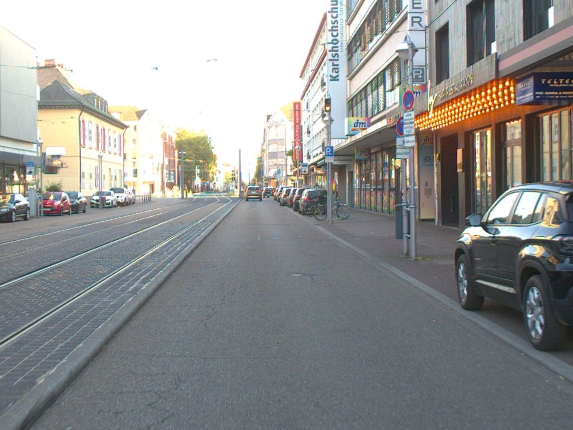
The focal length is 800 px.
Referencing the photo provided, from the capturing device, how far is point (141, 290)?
11006mm

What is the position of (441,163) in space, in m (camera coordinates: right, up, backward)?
(5.55, 1.77, -28.56)

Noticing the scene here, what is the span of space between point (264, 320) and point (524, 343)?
9.63 feet

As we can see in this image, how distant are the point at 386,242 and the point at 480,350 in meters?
13.9

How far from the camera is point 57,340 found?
7.44m

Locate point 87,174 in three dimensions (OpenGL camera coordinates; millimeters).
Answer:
(-19490, 3777, -77594)

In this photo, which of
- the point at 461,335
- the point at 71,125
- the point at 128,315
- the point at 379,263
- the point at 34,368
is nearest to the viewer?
the point at 34,368

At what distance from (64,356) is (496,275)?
486 cm

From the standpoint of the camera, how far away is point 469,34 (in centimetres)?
2403

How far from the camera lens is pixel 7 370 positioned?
6327mm

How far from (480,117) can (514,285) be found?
16066 millimetres

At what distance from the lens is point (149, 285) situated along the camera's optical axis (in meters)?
11.7

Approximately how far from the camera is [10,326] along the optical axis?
8.41m

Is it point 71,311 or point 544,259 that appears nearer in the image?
point 544,259

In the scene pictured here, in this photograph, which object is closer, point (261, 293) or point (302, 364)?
point (302, 364)

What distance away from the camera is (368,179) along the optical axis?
47.9 meters

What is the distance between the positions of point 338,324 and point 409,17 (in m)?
22.7

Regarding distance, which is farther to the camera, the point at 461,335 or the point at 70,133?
the point at 70,133

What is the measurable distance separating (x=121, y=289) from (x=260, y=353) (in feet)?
14.7

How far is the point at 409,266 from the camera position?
15.4 m

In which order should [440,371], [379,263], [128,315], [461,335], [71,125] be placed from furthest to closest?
[71,125] → [379,263] → [128,315] → [461,335] → [440,371]

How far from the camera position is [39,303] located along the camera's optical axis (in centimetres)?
1015

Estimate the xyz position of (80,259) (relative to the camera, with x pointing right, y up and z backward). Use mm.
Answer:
(-4263, -877, -16465)
